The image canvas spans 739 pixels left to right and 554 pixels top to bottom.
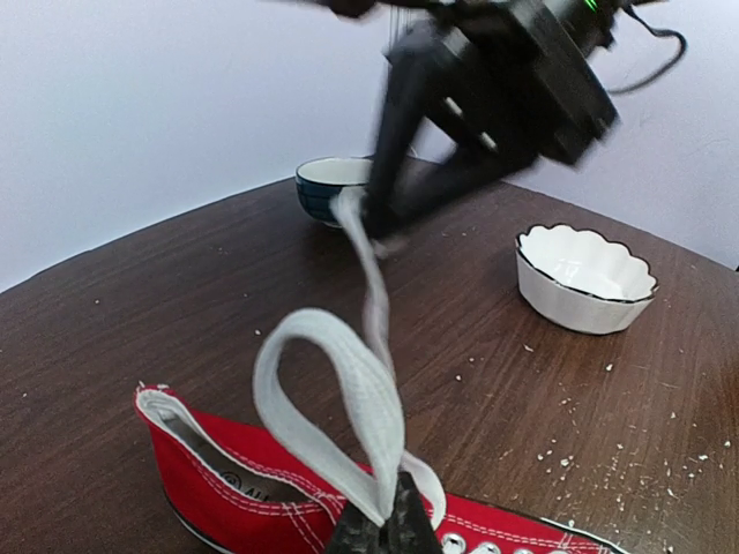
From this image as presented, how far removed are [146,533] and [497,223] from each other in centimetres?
47.6

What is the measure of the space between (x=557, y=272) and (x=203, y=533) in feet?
1.19

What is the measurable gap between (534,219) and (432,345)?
0.31 meters

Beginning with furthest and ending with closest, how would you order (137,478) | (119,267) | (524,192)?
1. (524,192)
2. (119,267)
3. (137,478)

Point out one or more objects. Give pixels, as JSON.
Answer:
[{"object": "white lace", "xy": [336, 394]}, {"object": "blue bowl", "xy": [329, 178]}]

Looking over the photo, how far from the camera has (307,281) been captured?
34.7 centimetres

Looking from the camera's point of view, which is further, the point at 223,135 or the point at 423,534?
the point at 223,135

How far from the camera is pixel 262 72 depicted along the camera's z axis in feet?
1.68

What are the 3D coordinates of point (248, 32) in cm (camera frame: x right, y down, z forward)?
(-19.1, -37.5, 46.3)

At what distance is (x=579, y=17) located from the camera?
0.11 metres

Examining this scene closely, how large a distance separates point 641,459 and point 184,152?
595 millimetres

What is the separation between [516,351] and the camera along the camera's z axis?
0.910ft

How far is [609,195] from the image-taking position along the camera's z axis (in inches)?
22.41

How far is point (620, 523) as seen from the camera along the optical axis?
0.16 metres

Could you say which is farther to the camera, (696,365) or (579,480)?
(696,365)

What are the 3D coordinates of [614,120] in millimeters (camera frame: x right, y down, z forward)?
(87, -62, 116)

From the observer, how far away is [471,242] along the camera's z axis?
0.43 metres

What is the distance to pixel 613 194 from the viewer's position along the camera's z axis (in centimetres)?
56.3
